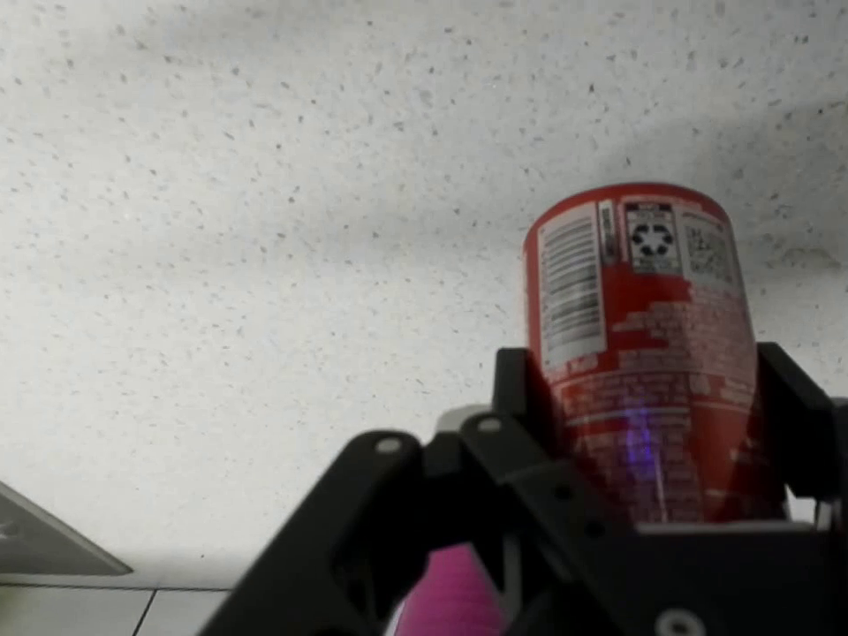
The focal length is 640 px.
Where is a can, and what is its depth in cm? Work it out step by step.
Position in the image: (640, 325)
Edge pixels: (545, 380), (754, 340)
Apparent size = sqrt((754 - 545)^2 + (380 - 340)^2) = 213 px
Physical size ≈ 4.9 cm
Distance from the camera = focal length * physical size / apparent size = 640 * 4.9 / 213 = 14.7 cm
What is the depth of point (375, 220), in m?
0.248
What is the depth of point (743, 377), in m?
0.138
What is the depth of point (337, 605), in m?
0.081
